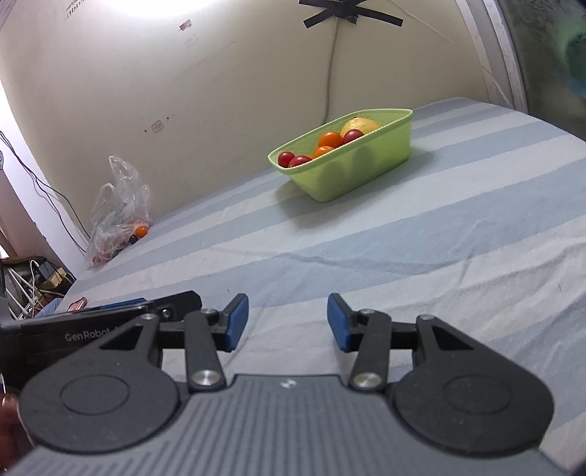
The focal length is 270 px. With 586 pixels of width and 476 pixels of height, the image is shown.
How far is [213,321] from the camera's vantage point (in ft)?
0.308

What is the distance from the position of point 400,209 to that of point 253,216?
19.7 centimetres

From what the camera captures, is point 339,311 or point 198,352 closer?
point 198,352

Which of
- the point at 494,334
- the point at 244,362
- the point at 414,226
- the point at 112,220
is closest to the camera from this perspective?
the point at 494,334

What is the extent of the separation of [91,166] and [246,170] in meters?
0.496

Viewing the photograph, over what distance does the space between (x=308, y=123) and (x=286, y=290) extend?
1.400ft

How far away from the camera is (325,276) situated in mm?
198

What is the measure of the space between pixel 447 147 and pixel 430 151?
0.073 feet

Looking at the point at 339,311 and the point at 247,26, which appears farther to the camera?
the point at 247,26

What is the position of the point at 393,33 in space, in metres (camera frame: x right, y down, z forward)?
(0.213, -0.395, 0.395)

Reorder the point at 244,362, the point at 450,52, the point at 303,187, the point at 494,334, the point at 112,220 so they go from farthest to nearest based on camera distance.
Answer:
the point at 112,220 > the point at 450,52 > the point at 303,187 > the point at 244,362 > the point at 494,334

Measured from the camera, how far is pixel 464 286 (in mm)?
130

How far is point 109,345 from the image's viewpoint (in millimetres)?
65

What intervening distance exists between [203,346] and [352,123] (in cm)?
28.4

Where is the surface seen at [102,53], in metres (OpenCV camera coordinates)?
(-0.467, -0.462, 0.457)

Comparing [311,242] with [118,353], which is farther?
[311,242]

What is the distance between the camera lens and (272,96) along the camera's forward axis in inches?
19.99

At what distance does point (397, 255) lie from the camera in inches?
7.05

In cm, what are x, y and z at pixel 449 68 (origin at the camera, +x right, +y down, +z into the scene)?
(33.9, -34.5, 40.9)

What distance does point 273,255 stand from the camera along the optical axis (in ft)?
0.839

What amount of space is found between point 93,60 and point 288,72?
20.65 inches

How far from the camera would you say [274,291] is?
8.36 inches

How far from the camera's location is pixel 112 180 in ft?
2.164
